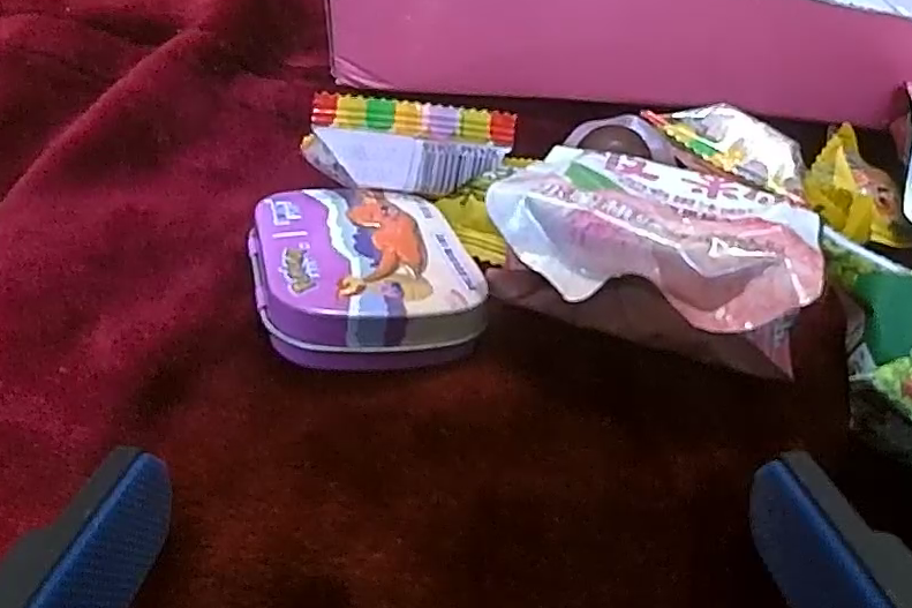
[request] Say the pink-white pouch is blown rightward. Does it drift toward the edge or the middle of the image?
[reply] The edge.
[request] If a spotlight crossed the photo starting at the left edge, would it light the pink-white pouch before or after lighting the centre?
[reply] After.
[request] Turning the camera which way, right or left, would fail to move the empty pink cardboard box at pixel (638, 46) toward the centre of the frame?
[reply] Left.
